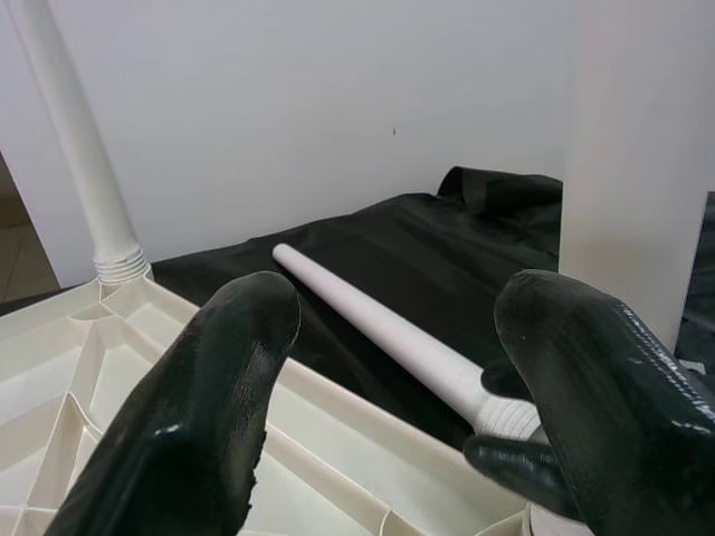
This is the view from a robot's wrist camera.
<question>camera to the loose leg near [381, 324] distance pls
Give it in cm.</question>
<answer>Maybe 37.4 centimeters.</answer>
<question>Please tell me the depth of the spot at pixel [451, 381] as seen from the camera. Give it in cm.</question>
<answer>That's 30.4 centimeters.</answer>
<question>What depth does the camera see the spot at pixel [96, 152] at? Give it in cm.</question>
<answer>About 40.8 centimeters.</answer>
